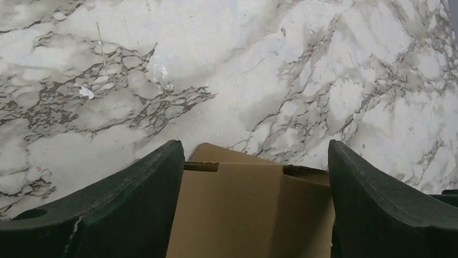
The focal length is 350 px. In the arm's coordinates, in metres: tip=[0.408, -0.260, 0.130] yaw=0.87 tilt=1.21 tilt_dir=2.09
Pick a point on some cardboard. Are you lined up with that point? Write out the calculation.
Cardboard: pixel (254, 213)
Where the gripper would land, going straight down: (144, 158)
Error right in the picture ≈ -0.006 m, ignoring height (the point only appears right of the landing spot because of the viewpoint)
Error up in the picture ≈ -0.026 m
Picture right, in the arm's axes = (cos(yaw), sin(yaw)) = (cos(0.87), sin(0.87)) = (0.645, 0.764)
Picture up, in the arm's axes = (-sin(yaw), cos(yaw)) = (-0.764, 0.645)
Move = error right × picture right + error up × picture up = -0.006 × (0.645, 0.764) + (-0.026) × (-0.764, 0.645) = (0.016, -0.021) m
New position = tip + move = (0.408, -0.260) + (0.016, -0.021) = (0.424, -0.281) m
Length of the move = √(0.016² + (-0.021)²) = 0.026 m
Lined up (within 0.02 m)? 0.026 ≥ 0.02, so no
